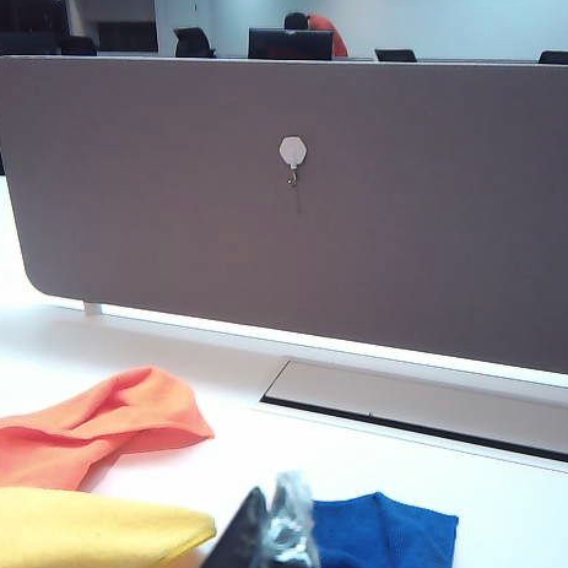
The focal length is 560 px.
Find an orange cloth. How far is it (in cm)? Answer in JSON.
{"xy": [72, 434], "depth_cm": 51.3}
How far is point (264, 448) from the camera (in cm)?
53.7
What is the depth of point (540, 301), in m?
0.610
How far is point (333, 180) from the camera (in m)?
0.624
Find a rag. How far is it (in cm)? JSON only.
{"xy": [60, 528], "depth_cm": 35.9}
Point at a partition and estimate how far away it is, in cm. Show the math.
Position in the image: (415, 220)
Edges: (346, 339), (352, 64)
Span in pixels = √((352 − 346)² + (339 − 64)²) = 275 px
Physical span ≈ 31.9 cm
Depth = focal length × physical span / span in pixels = 560 × 31.9 / 275 = 65.0 cm
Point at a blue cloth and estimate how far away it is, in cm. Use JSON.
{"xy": [385, 533], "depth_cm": 43.3}
